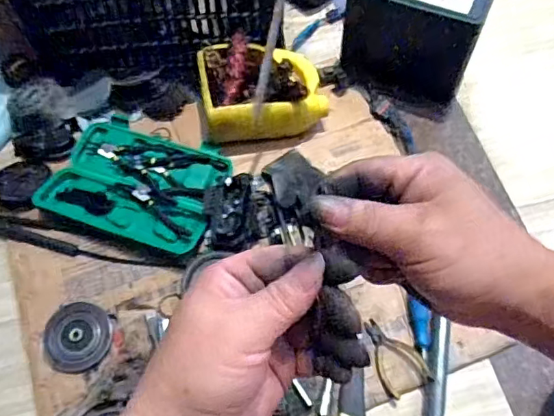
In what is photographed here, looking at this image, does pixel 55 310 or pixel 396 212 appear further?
pixel 55 310

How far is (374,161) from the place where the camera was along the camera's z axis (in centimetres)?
28.8

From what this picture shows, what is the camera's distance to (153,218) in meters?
0.871

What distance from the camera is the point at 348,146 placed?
96.2 centimetres

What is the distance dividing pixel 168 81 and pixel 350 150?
1.232ft

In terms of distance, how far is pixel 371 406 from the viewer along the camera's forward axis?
0.748 metres

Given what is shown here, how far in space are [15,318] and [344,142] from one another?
631 millimetres

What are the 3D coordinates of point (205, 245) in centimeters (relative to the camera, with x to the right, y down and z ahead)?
(-11.8, 6.2, 86.9)

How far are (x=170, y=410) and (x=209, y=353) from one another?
0.032m

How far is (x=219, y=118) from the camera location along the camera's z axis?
878 millimetres

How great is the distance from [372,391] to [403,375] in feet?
0.175

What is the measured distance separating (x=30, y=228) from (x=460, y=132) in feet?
2.561

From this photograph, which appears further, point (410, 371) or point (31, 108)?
point (31, 108)

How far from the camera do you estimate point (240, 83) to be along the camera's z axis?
93.1 cm

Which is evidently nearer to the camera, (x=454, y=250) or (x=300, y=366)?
(x=454, y=250)

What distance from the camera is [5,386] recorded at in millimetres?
787

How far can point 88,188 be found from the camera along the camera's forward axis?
0.907 metres

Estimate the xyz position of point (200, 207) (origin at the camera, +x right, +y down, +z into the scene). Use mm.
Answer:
(-129, -1, 888)

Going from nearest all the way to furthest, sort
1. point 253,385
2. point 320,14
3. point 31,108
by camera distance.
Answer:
1. point 253,385
2. point 31,108
3. point 320,14

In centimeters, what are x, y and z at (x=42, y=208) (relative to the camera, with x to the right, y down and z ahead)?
(-40.1, 0.1, 89.3)

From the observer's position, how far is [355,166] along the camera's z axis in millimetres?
288

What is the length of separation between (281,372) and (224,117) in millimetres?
632

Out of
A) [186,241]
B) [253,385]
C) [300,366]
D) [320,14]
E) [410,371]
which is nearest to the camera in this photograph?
[253,385]
